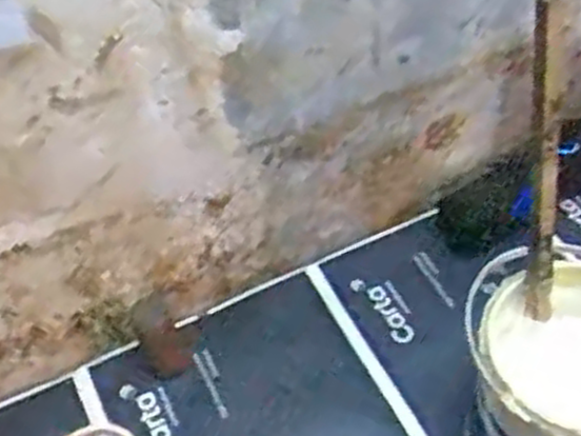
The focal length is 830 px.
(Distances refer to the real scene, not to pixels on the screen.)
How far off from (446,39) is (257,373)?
43.0 centimetres

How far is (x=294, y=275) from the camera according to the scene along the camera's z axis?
1039 millimetres

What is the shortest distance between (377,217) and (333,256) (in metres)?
0.078

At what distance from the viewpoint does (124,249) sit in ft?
2.831

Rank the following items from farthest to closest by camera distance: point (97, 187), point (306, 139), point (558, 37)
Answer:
point (558, 37), point (306, 139), point (97, 187)

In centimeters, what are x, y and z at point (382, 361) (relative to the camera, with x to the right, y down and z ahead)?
(10.7, 16.7, 96.8)

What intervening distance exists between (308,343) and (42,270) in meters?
0.311

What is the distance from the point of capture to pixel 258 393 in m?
0.938

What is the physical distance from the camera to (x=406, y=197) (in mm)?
1080

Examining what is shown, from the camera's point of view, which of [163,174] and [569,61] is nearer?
[163,174]

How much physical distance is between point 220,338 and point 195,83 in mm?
333

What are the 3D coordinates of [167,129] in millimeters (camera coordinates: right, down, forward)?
(-116, -85, 800)

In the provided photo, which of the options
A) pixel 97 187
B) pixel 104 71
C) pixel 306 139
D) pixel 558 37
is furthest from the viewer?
pixel 558 37

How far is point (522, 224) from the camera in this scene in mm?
1067

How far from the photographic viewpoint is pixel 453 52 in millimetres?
934

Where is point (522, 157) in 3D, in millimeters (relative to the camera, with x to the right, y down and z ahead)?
(307, -80, 1086)

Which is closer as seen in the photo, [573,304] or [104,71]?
[104,71]

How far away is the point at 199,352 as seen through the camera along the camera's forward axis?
0.963 metres

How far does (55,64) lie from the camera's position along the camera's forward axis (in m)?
0.690

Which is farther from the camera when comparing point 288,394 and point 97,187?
point 288,394

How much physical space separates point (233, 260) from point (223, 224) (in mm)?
66

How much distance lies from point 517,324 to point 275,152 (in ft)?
1.029

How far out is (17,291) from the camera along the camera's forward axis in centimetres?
85.6
